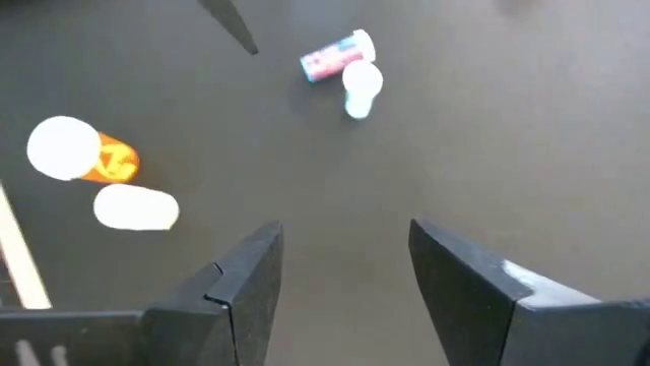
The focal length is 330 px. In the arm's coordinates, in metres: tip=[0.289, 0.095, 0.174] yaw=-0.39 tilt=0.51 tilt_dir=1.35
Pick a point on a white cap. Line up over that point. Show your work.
White cap: pixel (64, 143)
Where the gripper would land: (354, 232)
Gap right in the picture ≈ -0.211 m
Gap up in the picture ≈ 0.064 m
Picture right, in the arm's axes = (cos(yaw), sin(yaw)) = (cos(-0.39), sin(-0.39)) = (0.925, -0.380)
Picture up, in the arm's axes = (-sin(yaw), cos(yaw)) = (0.380, 0.925)
Move = gap right * picture right + gap up * picture up = -0.211 * (0.925, -0.380) + 0.064 * (0.380, 0.925) = (-0.171, 0.139) m
Goal = tip + move = (0.289, 0.095) + (-0.171, 0.139) = (0.118, 0.234) m
Length of the move = sqrt((-0.171)^2 + 0.139^2) = 0.220 m
Lined up to begin with (within 0.02 m)? 0.220 >= 0.02, so no
